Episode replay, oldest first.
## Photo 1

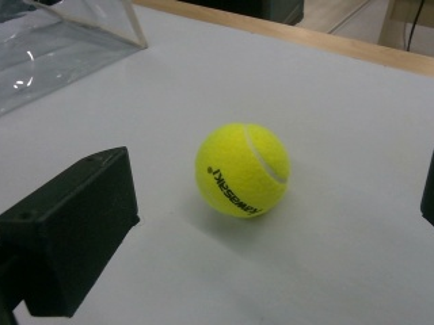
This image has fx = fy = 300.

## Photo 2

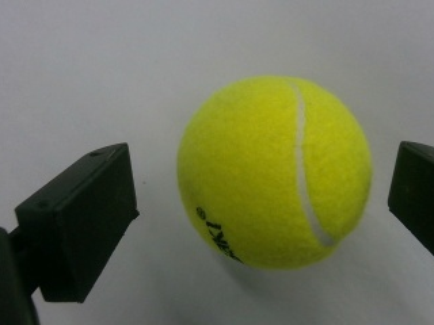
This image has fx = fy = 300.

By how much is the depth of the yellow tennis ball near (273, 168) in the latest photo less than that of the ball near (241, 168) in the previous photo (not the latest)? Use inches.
4.1 in
